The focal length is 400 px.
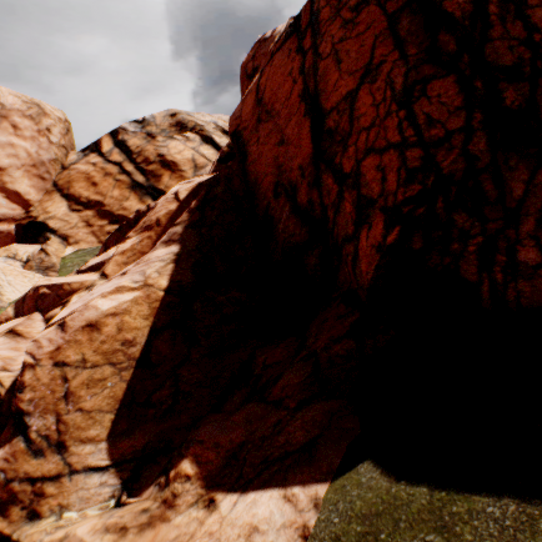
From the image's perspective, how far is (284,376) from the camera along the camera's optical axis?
9908mm

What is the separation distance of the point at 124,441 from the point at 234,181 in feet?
33.4

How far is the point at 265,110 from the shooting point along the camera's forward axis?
15.8 meters

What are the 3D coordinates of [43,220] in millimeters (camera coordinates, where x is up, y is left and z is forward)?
(4417, 20215, 35133)

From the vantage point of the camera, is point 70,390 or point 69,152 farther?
point 69,152

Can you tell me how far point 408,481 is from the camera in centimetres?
661

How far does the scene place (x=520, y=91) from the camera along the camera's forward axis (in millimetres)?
10127

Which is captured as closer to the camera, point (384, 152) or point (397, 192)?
point (397, 192)

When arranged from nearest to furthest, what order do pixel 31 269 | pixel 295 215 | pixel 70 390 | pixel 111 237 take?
pixel 70 390 → pixel 295 215 → pixel 111 237 → pixel 31 269

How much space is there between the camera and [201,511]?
25.5 ft

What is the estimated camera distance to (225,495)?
7923 mm

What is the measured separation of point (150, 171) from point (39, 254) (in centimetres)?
1260

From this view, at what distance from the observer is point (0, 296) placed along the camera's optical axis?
80.8ft

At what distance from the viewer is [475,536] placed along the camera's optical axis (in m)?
5.48

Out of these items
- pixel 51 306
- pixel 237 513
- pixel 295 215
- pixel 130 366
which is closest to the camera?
pixel 237 513

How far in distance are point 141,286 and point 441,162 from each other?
936 cm

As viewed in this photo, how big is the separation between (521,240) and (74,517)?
12122 millimetres

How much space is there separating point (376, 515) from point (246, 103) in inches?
600

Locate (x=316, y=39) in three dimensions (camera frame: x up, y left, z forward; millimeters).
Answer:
(7666, -1487, 13709)

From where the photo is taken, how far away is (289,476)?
7827 mm

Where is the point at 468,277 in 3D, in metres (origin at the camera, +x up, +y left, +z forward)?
(-0.18, -4.75, 9.74)

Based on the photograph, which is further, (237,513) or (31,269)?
(31,269)

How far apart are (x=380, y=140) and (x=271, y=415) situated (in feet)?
25.2
